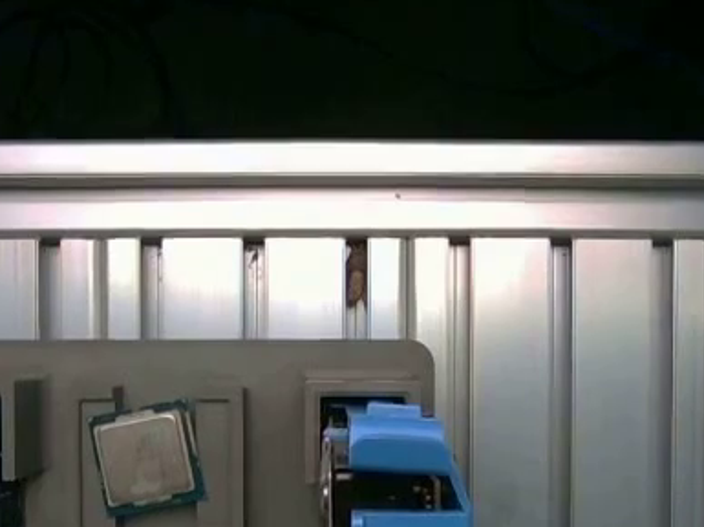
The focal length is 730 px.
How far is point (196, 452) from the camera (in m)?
0.263
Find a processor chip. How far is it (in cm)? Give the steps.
Location: (143, 449)
Edges: (97, 468), (196, 449)
Apparent size = √((196 − 97)² + (468 − 449)²) = 101 px
Physical size ≈ 3.7 cm
Depth = focal length × physical size ÷ apparent size = 730 × 3.7 ÷ 101 = 26.7 cm
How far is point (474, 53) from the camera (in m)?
1.000
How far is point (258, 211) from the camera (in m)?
0.281
